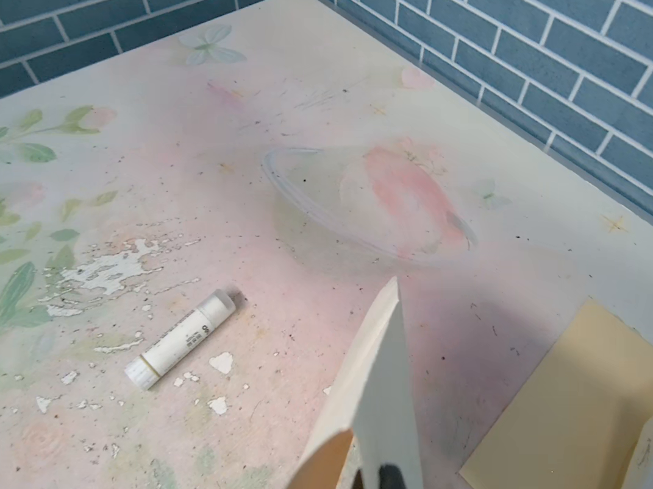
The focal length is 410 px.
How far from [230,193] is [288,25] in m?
0.352

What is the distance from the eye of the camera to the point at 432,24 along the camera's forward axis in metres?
0.617

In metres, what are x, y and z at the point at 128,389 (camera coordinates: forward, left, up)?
(0.371, 0.166, -0.117)

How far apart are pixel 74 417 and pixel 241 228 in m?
0.213

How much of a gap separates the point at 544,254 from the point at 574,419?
0.546 ft

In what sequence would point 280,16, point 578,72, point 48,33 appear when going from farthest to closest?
point 280,16 > point 48,33 > point 578,72

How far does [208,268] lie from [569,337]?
366mm

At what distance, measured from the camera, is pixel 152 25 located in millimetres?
717

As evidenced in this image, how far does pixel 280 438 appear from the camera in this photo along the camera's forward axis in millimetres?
340

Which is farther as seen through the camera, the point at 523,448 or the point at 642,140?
the point at 642,140

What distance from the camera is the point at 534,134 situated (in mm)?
565

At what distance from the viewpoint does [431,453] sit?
328mm

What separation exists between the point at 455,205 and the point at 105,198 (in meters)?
0.398

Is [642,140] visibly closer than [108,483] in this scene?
No

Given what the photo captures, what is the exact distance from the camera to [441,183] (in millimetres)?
493

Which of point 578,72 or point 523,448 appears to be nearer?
point 523,448

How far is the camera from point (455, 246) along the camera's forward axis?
442 millimetres

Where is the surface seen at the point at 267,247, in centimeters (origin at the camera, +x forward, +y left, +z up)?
(44.8, 5.9, -0.5)

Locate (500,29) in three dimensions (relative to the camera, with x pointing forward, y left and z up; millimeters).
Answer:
(532, -235, 268)

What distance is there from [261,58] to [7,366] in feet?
1.574

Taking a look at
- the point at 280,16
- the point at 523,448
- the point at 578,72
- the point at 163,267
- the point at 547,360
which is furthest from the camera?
the point at 280,16

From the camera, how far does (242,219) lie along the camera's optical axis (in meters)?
0.470

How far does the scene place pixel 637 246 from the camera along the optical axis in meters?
0.433
